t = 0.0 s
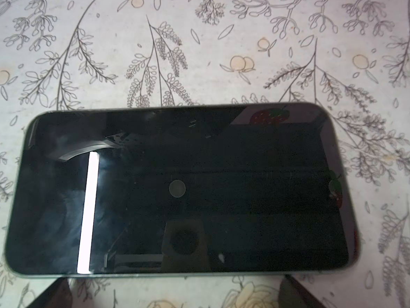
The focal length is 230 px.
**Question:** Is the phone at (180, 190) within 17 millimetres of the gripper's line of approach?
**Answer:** nope

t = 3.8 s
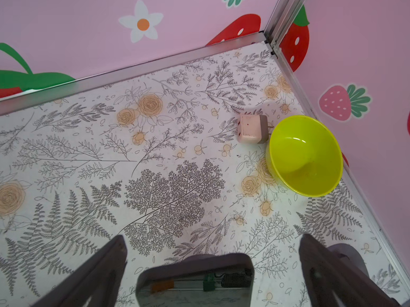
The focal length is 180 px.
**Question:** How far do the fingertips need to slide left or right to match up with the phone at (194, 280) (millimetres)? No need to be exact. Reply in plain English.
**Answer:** To be in line with the phone at (194, 280), the fingertips should slide 9 millimetres to the left.

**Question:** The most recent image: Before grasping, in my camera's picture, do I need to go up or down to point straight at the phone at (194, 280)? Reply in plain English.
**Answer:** In the camera picture, the jaws need to travel toward the phone at (194, 280) by going down.

